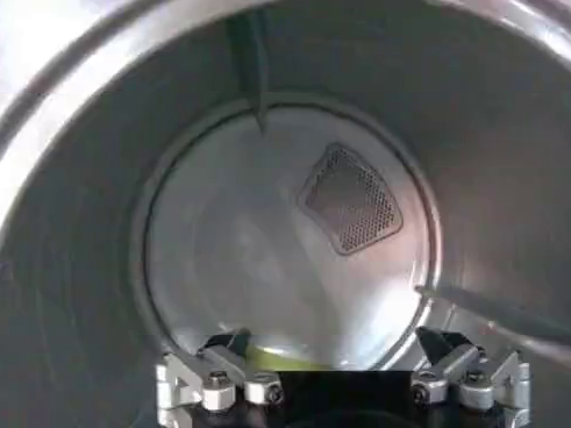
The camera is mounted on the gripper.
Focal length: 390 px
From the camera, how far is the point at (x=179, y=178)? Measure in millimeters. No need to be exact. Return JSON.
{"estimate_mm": 792}
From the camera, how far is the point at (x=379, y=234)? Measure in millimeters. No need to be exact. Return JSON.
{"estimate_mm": 814}
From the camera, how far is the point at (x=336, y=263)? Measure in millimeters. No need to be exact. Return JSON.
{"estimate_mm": 827}
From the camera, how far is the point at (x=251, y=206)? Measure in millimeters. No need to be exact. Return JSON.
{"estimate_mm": 815}
